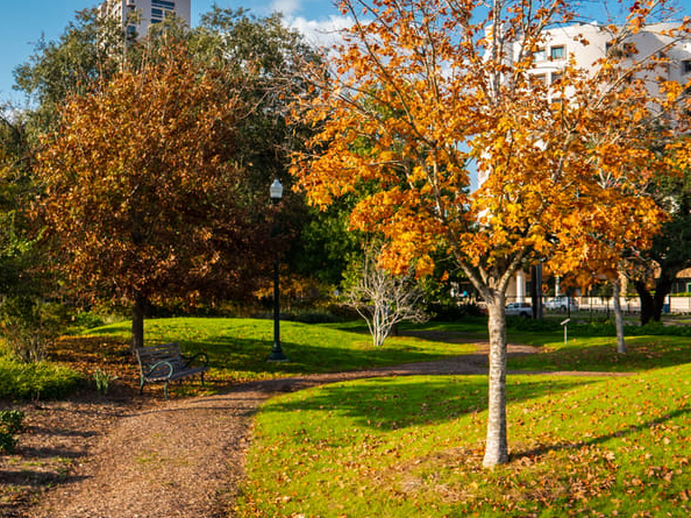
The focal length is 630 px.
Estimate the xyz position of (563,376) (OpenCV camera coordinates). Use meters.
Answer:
(5.48, 2.96, 15.93)

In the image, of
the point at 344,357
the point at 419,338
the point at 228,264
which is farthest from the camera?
the point at 419,338

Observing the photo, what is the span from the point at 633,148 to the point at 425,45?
8.78 feet

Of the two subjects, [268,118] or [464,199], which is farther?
[268,118]

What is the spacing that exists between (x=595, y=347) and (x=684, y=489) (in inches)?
649

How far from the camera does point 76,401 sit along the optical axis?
1287 cm

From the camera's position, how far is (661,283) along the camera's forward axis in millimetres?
33105

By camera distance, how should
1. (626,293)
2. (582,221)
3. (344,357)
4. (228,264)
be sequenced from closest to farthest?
(582,221)
(228,264)
(344,357)
(626,293)

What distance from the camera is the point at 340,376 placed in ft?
55.8

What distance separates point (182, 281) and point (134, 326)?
9.25ft

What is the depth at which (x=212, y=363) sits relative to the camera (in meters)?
17.9

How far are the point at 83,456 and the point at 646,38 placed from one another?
62522 millimetres

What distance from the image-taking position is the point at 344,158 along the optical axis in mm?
7793

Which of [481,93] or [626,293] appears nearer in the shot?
[481,93]

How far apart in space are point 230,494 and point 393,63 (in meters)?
5.67

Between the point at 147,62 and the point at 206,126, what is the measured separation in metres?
6.48

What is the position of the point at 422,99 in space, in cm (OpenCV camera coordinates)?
(94, -193, 791)

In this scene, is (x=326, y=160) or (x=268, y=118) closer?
(x=326, y=160)

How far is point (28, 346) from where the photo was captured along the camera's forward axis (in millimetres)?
15619

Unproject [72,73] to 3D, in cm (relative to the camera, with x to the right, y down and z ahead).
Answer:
(-1368, -923, 3211)

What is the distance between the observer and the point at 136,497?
292 inches

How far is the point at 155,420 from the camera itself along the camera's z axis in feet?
38.5

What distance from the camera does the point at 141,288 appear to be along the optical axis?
1549 centimetres
